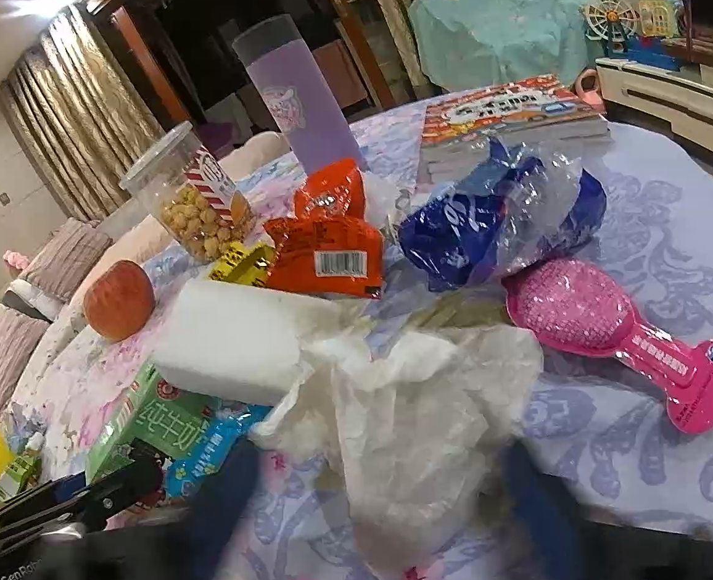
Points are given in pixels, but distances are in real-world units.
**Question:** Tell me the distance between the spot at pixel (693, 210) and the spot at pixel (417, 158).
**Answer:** 10.2 in

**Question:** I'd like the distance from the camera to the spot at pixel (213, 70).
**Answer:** 117.7 in

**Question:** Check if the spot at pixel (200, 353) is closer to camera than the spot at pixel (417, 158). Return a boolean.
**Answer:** true

